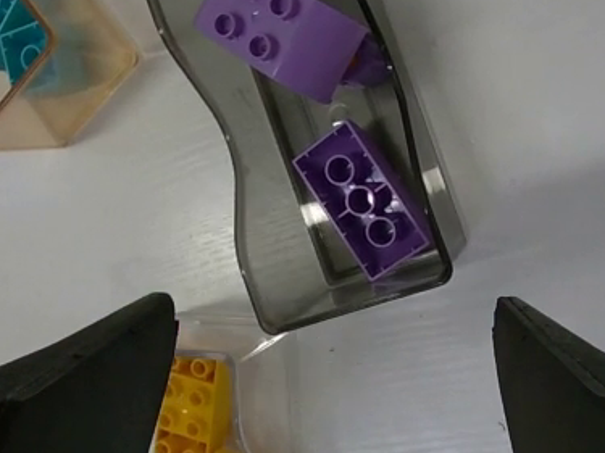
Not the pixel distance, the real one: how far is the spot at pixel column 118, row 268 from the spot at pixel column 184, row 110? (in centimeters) ~9.5 centimeters
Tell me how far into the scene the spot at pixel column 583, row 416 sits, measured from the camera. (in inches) ~3.5 inches
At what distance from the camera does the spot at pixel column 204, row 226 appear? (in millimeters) ~330 millimeters
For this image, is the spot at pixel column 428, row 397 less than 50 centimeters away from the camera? yes
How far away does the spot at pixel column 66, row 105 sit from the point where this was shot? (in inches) ~12.9 inches
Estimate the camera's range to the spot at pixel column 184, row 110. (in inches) ~12.8 inches
